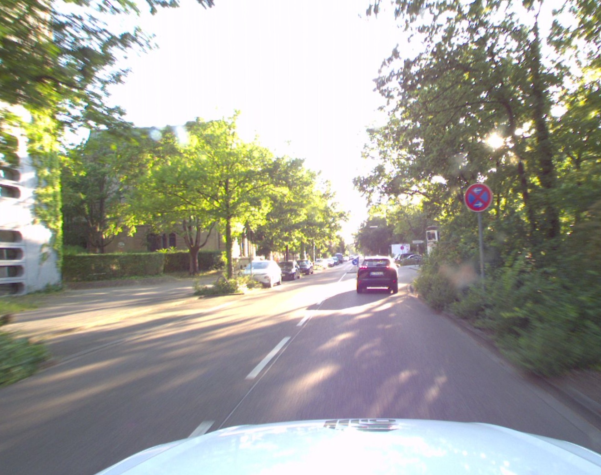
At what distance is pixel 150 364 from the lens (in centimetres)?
689

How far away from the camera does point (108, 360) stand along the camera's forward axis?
7.44 m

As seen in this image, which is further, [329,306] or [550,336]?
[329,306]

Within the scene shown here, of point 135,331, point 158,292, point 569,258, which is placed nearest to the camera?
point 569,258

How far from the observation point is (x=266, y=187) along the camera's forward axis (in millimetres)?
22086

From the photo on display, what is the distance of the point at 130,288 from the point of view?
1088 inches

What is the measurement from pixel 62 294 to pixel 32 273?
5.21 feet

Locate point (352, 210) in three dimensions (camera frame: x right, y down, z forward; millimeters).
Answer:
(7638, -3685, 61539)

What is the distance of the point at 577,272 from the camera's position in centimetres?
608

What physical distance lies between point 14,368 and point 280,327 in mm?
4742

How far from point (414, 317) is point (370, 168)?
82.5 feet

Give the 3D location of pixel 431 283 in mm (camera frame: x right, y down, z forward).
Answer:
(4488, 1524, 14372)

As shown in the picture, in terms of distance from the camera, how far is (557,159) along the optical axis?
957cm

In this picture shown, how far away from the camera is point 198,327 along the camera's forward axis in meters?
10.7

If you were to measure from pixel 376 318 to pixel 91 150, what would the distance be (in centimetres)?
803

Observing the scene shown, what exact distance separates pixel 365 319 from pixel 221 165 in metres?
11.6

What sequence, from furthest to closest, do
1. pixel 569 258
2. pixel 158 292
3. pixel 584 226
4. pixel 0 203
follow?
1. pixel 158 292
2. pixel 0 203
3. pixel 569 258
4. pixel 584 226

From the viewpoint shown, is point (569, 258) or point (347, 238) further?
point (347, 238)

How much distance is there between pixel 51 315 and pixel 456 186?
1667 cm

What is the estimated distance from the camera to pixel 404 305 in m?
13.3

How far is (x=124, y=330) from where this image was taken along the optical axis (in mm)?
10819

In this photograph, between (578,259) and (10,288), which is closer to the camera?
(578,259)

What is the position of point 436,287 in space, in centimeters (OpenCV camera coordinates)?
(385, 137, 1186)
